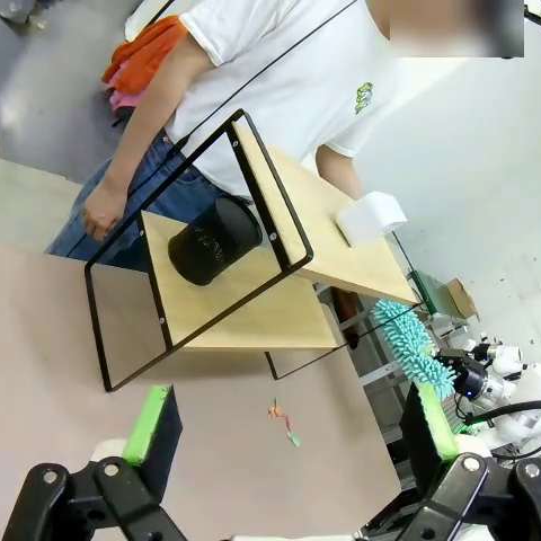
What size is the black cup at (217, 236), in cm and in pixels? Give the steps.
Physical size ~ 12.1 cm
Endpoints: (177, 268), (250, 212)
Apparent size = sqrt((250 - 177)**2 + (268 - 212)**2) = 92 px
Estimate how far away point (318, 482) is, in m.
0.76
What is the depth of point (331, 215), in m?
0.54
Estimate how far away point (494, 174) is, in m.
3.02
